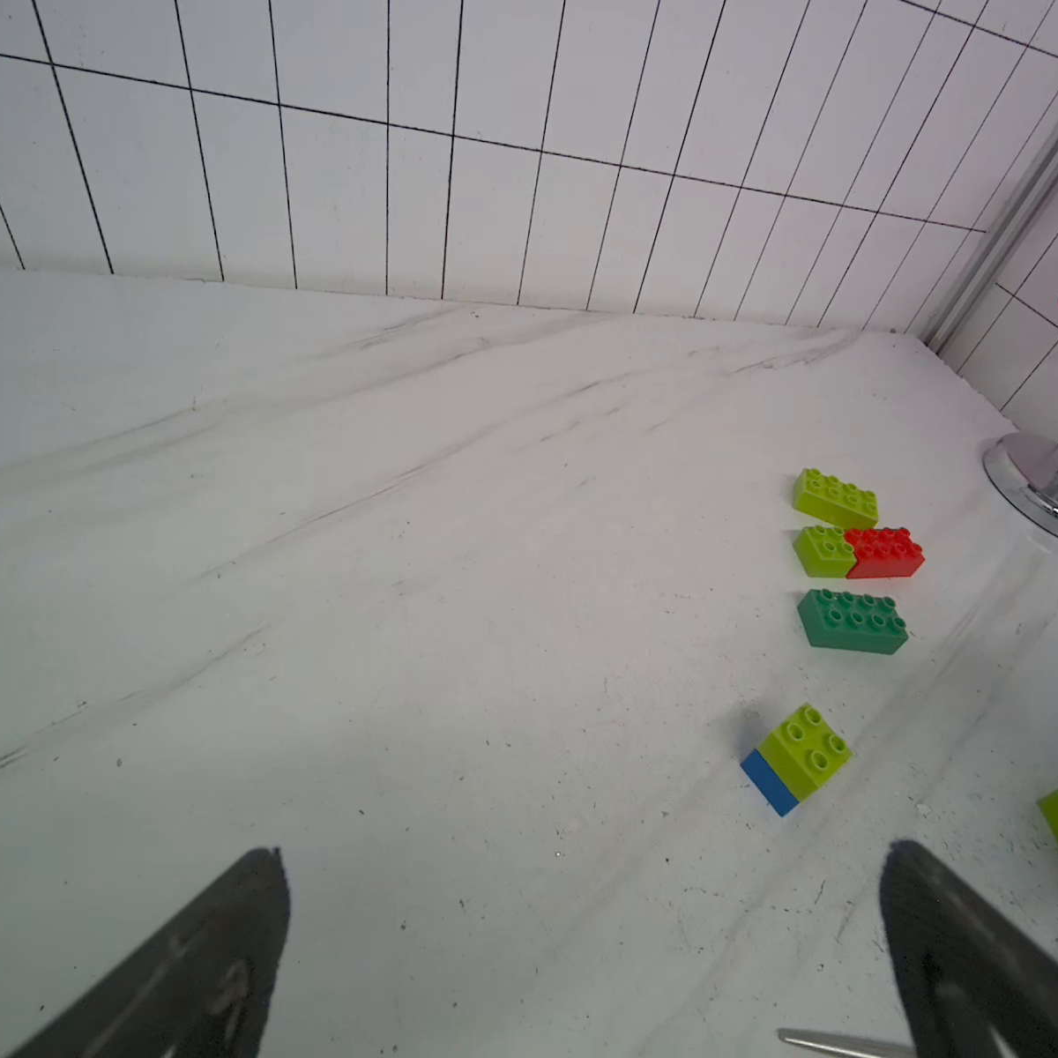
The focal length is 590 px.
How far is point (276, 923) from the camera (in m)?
0.09
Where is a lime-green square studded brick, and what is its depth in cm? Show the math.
Location: (824, 497)
Edge pixels: (795, 485), (877, 517)
Span in pixels = √((877 - 795)² + (517 - 485)²) = 88 px
Actual span ≈ 6.8 cm
Depth = focal length · actual span / span in pixels = 590 · 6.8 / 88 = 45.6 cm
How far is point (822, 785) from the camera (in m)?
0.29
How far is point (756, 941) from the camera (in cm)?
26.5
